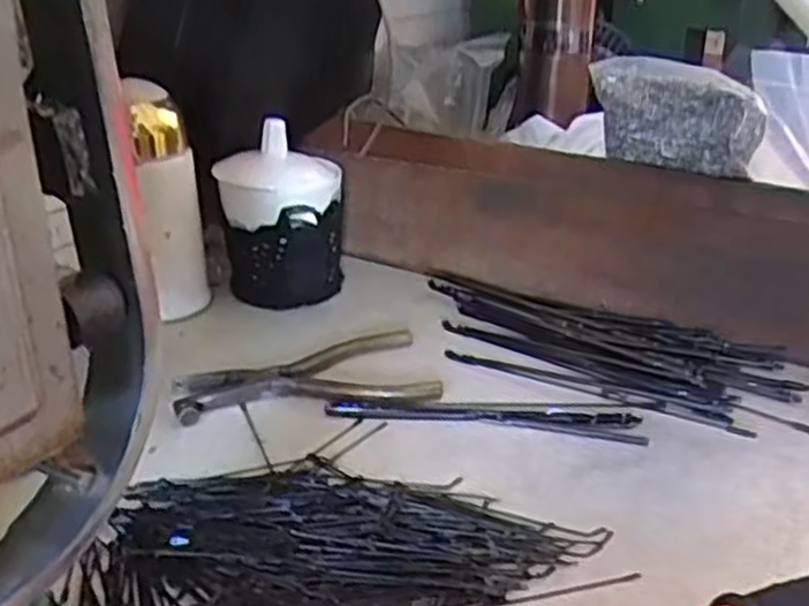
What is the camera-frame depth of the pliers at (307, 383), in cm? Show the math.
Edges: (173, 409), (441, 381)
True span across the line of sight: about 16.9 cm
Apparent span = sqrt((441 - 173)^2 + (409 - 381)^2) = 269 px
Focal length: about 840 px
Distance from the camera = focal length * true span / apparent span = 840 * 16.9 / 269 = 52.8 cm
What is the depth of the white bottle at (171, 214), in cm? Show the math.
Edges: (148, 80), (188, 318)
True span across the line of sight: about 16.5 cm
Apparent span = sqrt((188 - 148)^2 + (318 - 80)^2) = 241 px
Distance from the camera = focal length * true span / apparent span = 840 * 16.5 / 241 = 57.5 cm
